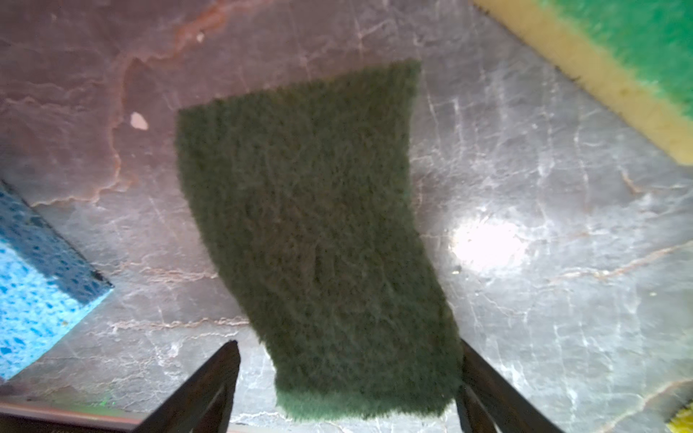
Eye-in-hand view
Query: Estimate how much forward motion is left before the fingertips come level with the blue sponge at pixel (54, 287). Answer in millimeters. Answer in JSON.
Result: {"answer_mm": 14}
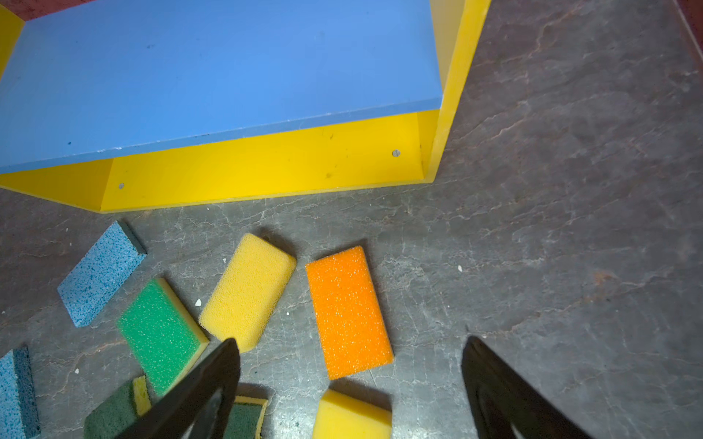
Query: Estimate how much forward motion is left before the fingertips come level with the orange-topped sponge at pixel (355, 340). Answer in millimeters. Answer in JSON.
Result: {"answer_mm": 112}
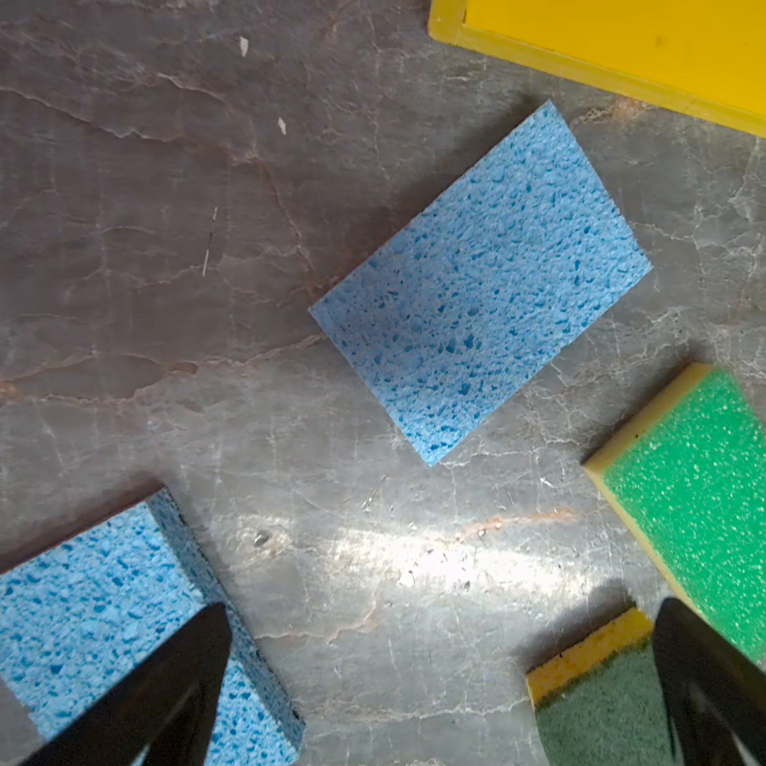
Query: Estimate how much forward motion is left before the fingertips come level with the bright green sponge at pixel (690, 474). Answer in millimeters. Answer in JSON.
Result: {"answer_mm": 83}
